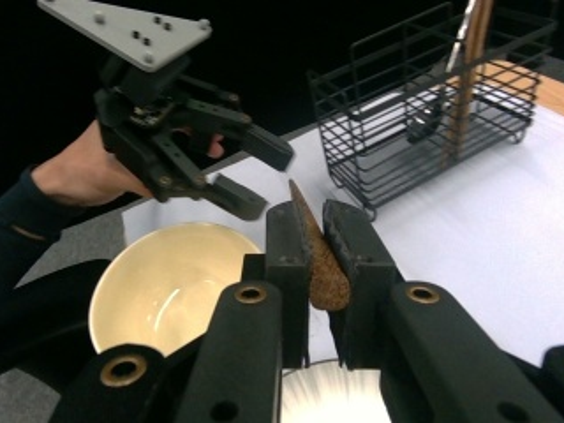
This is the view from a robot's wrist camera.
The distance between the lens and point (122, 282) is 27.9 cm.
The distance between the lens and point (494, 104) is 42.6 cm.
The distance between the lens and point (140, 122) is 25.6 cm.
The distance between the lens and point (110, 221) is 156.6 cm.
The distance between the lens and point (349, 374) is 25.4 cm.
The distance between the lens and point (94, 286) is 40.4 cm.
